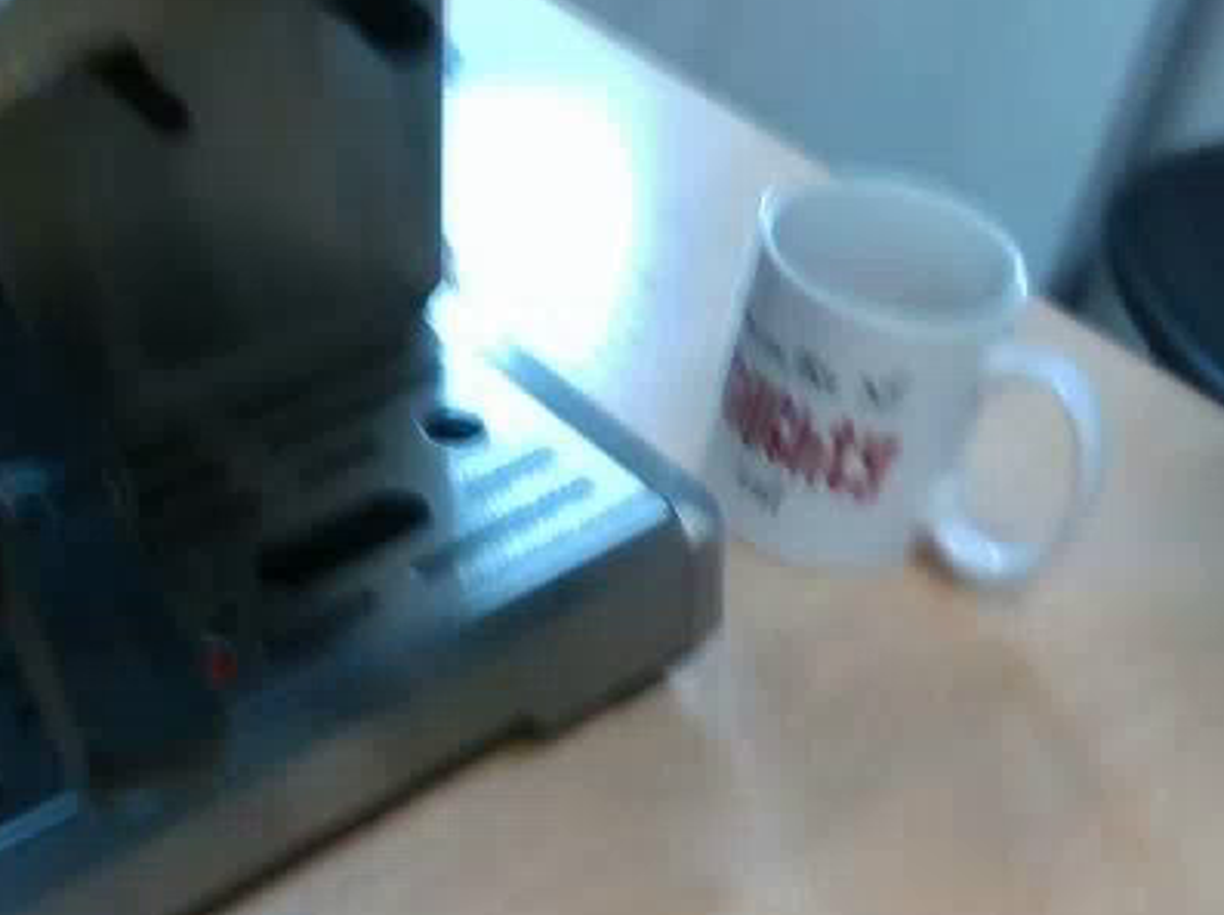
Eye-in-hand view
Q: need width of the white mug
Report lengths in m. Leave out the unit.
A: 0.105
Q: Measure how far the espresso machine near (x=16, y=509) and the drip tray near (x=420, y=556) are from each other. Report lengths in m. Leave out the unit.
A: 0.222
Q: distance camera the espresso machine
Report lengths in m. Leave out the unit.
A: 0.268
